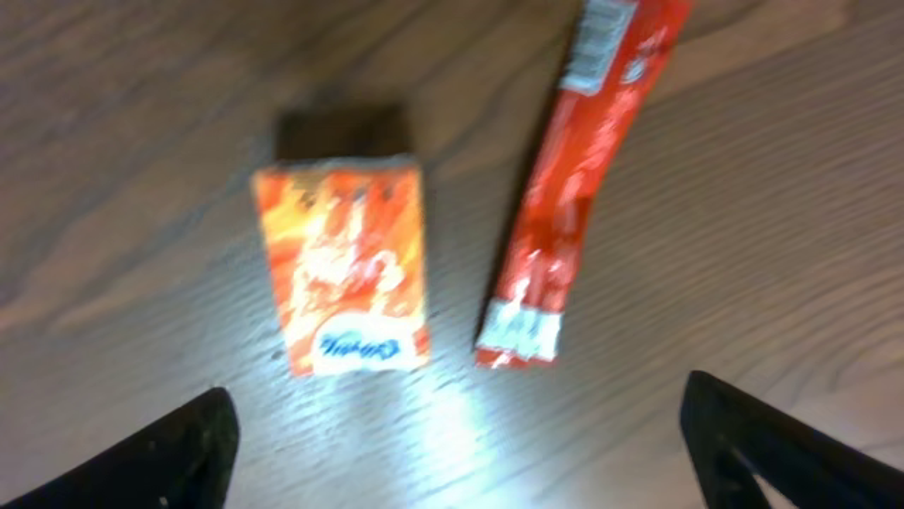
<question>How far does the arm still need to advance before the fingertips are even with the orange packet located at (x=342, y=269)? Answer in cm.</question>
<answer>Approx. 5.9 cm.</answer>
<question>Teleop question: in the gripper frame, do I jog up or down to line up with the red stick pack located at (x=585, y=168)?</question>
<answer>Shift up.</answer>
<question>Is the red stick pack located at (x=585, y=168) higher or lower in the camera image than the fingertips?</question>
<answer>In the camera image, the red stick pack located at (x=585, y=168) appears higher than the fingertips.</answer>
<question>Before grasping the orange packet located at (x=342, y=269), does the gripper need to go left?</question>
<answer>yes</answer>
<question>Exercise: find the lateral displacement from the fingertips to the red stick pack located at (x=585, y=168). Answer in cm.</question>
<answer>Close to 5.0 cm right.</answer>
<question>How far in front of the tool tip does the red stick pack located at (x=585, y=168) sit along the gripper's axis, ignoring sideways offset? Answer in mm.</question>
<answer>Still 94 mm.</answer>
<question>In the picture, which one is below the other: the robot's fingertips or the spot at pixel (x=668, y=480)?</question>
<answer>The spot at pixel (x=668, y=480) appears below the robot's fingertips in the picture.</answer>
